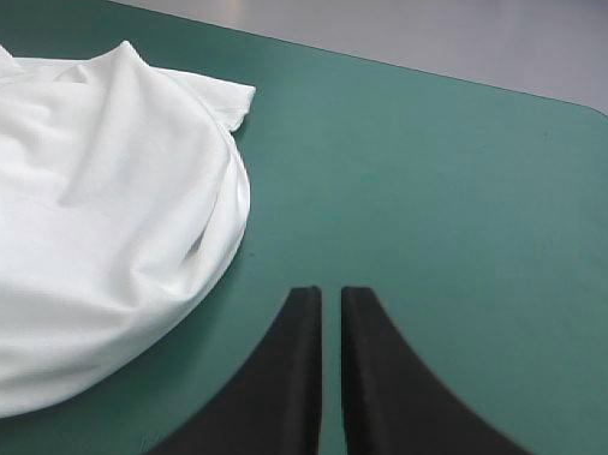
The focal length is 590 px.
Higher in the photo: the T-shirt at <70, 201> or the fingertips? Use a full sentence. The T-shirt at <70, 201> is higher in the photo.
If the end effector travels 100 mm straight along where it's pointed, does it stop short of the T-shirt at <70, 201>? yes
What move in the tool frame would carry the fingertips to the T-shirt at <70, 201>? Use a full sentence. The TCP reaches the T-shirt at <70, 201> after a tool-frame translation of 158 mm to the left, 74 mm down and 239 mm forward.
